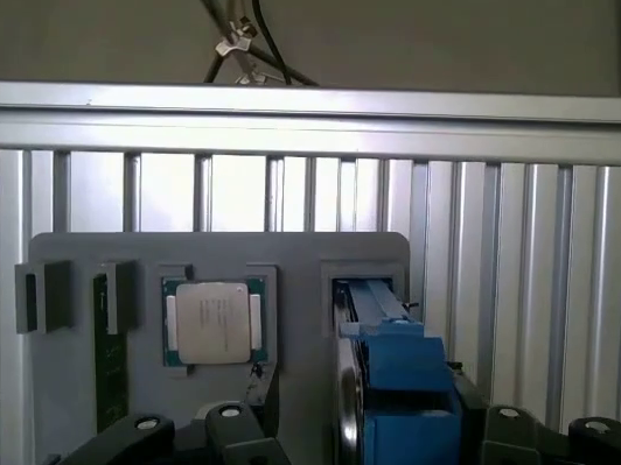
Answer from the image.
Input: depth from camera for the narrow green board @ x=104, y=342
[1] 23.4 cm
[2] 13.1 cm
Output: 1
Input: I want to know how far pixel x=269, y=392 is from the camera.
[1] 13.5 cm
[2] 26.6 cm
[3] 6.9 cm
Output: 1
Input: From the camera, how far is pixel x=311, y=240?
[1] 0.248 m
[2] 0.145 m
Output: 1
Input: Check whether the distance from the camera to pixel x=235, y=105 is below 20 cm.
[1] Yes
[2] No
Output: 2
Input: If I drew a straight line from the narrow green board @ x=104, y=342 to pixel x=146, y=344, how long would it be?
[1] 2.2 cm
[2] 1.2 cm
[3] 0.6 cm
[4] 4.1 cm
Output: 1
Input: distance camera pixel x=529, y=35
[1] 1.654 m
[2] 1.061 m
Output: 2
